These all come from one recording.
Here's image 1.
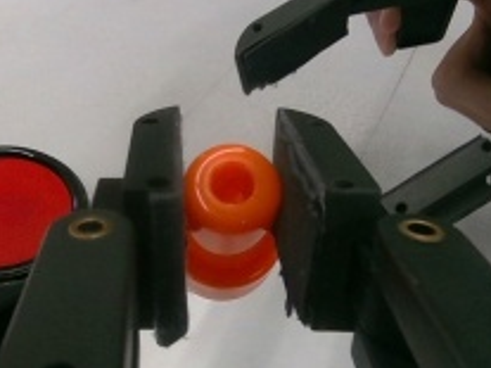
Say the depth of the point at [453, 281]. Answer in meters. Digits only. 0.069
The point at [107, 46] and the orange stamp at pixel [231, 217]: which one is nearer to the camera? orange stamp at pixel [231, 217]
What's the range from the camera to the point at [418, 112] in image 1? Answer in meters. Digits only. 0.330
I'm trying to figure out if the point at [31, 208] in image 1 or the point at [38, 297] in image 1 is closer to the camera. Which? point at [38, 297] in image 1
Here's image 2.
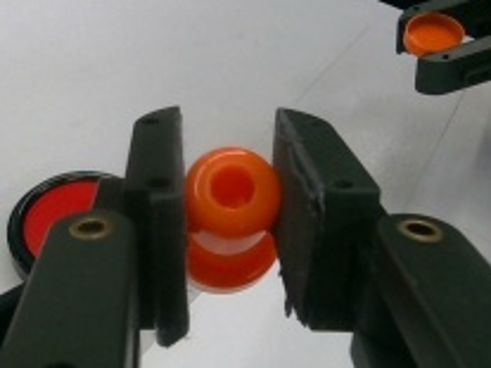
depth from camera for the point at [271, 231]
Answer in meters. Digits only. 0.104
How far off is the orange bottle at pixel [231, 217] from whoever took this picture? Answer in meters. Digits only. 0.097
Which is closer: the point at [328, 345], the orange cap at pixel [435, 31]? point at [328, 345]
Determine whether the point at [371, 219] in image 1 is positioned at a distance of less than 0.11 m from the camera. Yes
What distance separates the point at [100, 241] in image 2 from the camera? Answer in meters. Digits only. 0.068
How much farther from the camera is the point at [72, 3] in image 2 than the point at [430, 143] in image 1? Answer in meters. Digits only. 0.063
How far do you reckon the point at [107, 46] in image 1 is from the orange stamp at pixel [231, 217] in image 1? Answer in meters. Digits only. 0.231
